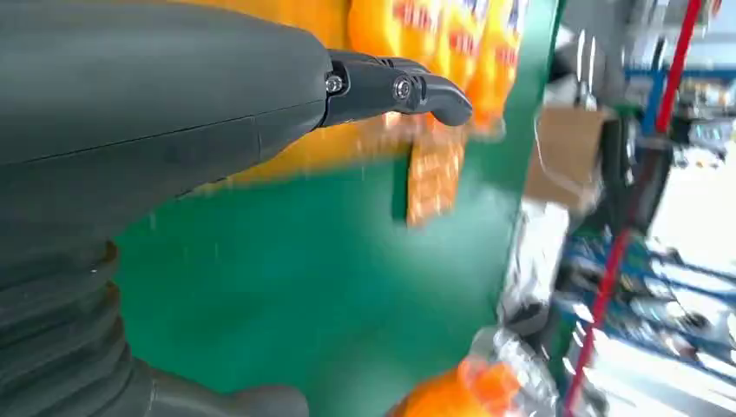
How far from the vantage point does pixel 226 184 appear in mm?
291

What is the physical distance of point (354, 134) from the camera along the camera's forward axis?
0.373 metres

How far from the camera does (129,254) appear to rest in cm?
24.6

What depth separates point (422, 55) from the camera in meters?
0.321

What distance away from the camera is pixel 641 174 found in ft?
5.167

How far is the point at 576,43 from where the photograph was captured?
78.7 centimetres

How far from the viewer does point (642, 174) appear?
1.572 meters

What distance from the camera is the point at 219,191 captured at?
288 millimetres
